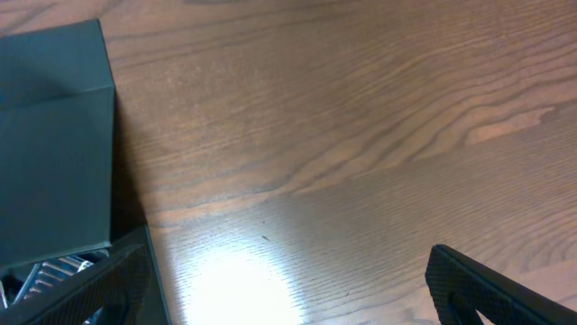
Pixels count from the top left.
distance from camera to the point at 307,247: 35.9 cm.
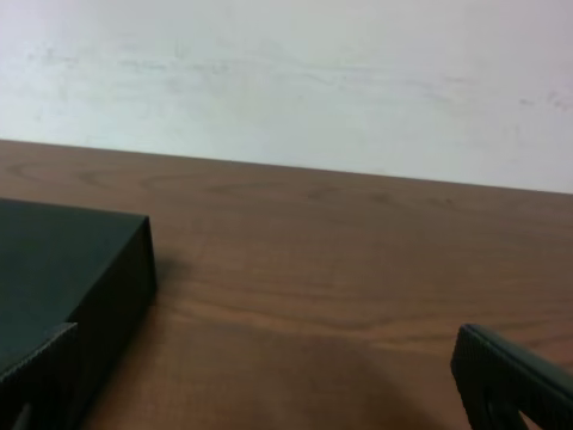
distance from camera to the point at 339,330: 32.9 cm.
